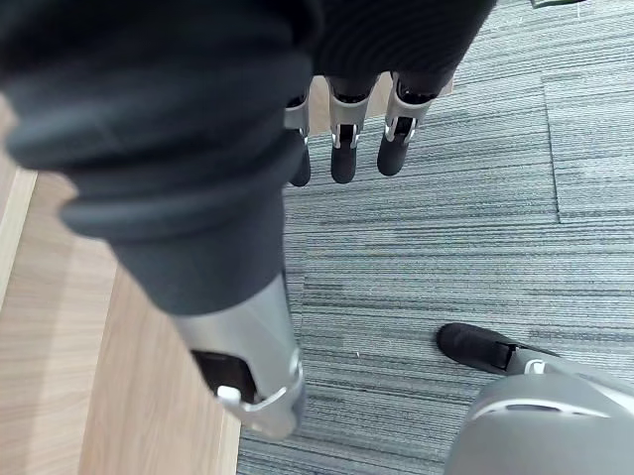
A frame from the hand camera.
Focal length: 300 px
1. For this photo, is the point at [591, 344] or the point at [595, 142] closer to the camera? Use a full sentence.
In this photo, of the point at [591, 344] and the point at [595, 142], the one closer to the camera is the point at [591, 344].
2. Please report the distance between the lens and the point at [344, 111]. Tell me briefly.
The point at [344, 111] is at a depth of 15.1 cm.
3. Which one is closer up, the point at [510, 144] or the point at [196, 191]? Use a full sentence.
Of the point at [510, 144] and the point at [196, 191], the one in front from the camera's view is the point at [196, 191].
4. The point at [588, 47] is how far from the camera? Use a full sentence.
From the lens, the point at [588, 47] is about 59.8 cm away.
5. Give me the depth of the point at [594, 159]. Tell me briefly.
The point at [594, 159] is at a depth of 54.7 cm.
